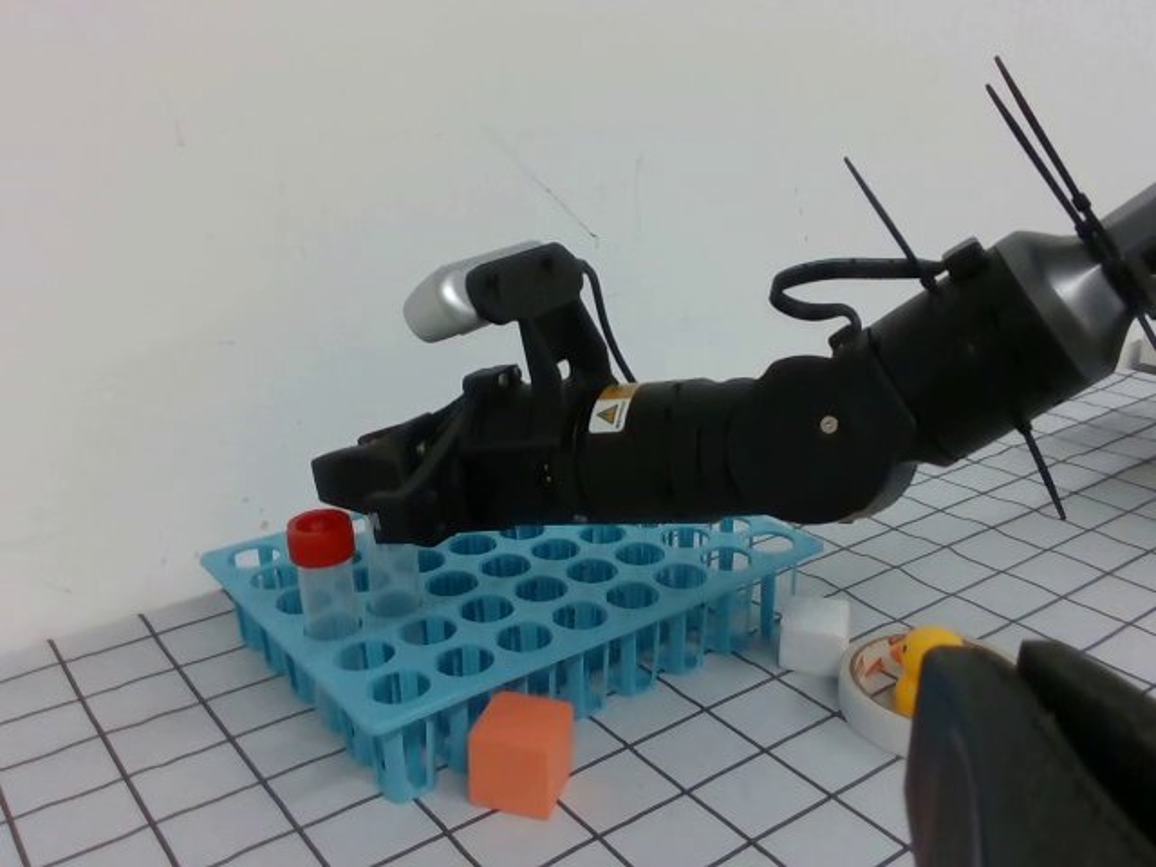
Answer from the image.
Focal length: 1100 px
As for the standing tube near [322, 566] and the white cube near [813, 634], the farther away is the white cube.
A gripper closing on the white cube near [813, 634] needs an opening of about 3.6 centimetres.
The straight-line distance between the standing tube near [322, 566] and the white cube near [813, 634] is 26.0 centimetres.
